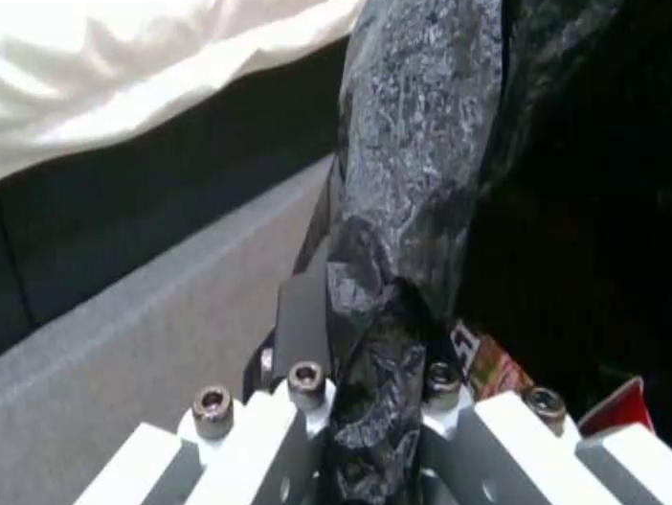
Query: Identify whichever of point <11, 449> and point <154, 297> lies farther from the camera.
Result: Point <154, 297>
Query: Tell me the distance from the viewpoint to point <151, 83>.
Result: 351 mm
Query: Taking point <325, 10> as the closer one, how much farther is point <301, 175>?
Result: 117 mm
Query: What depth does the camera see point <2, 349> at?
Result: 348 mm
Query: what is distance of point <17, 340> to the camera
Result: 357 mm
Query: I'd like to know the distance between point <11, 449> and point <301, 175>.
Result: 375 mm
